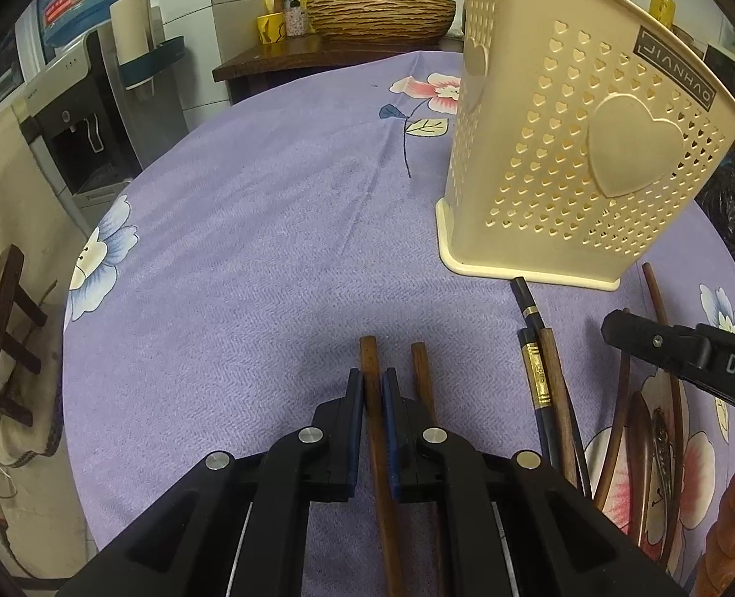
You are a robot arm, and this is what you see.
<question>Which is farther from the spot the photo was taken from, the point at (438, 447) or the point at (250, 75)?</question>
<answer>point at (250, 75)</answer>
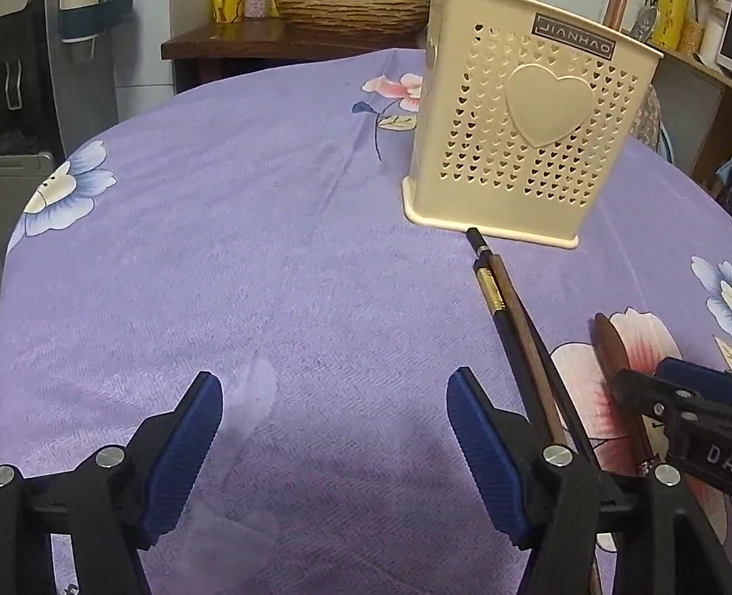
<question>Which is farther from the spot the photo was taken from, the point at (546, 410) or the point at (370, 160)?</question>
<answer>point at (370, 160)</answer>
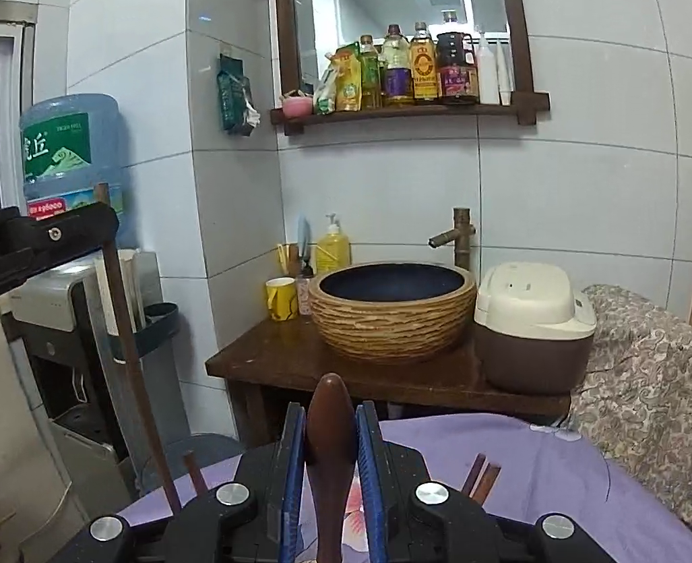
<question>Which is farther from the spot the photo was taken from, the point at (154, 19) or the point at (304, 16)?</question>
<answer>point at (304, 16)</answer>
